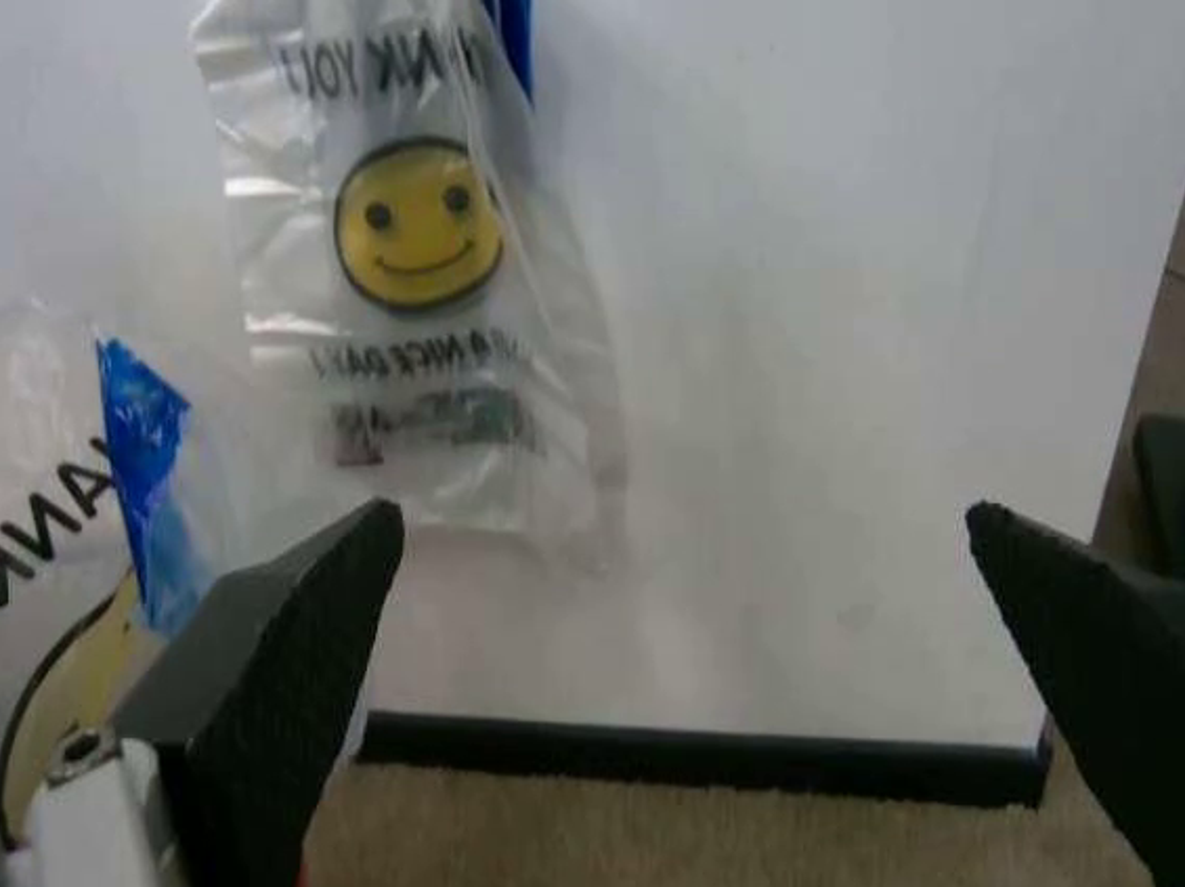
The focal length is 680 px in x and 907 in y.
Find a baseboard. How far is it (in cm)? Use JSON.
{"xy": [946, 774], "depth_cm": 69.4}
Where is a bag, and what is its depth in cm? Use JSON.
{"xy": [416, 292], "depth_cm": 54.4}
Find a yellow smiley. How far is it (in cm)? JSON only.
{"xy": [416, 219], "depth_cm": 52.1}
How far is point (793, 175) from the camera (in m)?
0.499
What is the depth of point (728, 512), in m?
0.616
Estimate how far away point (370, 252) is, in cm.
53.2
